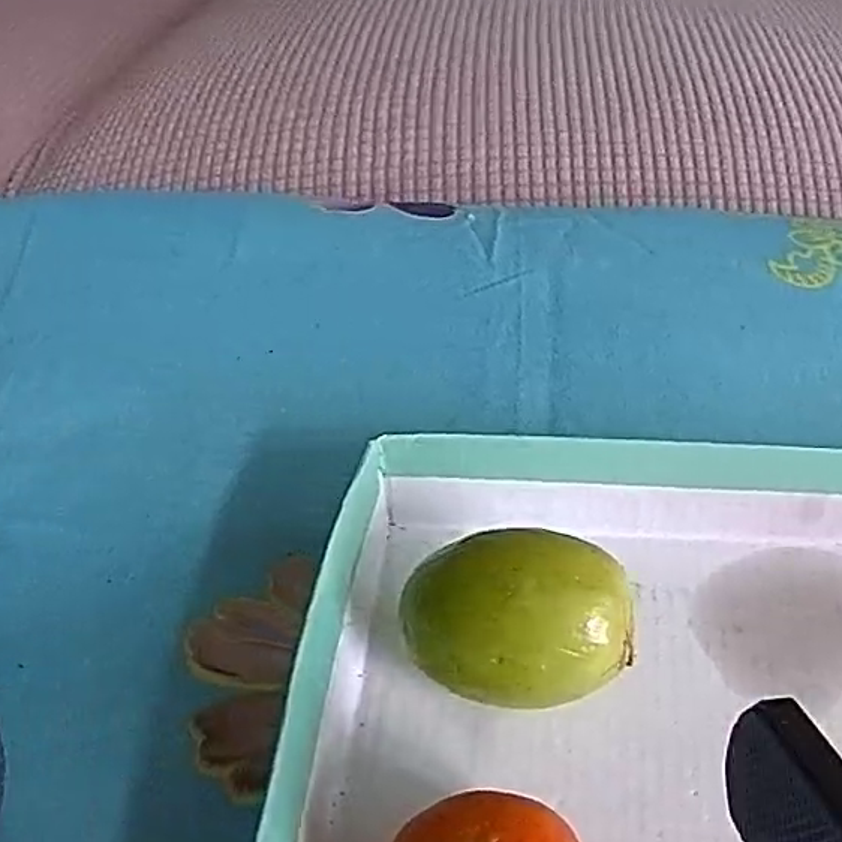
The green fruit located at x=525, y=621 lies, in relation to the blue flowered cloth located at x=66, y=511, on the right side of it in the image.
With the green fruit located at x=525, y=621 as reference, camera depth of the blue flowered cloth located at x=66, y=511: farther.
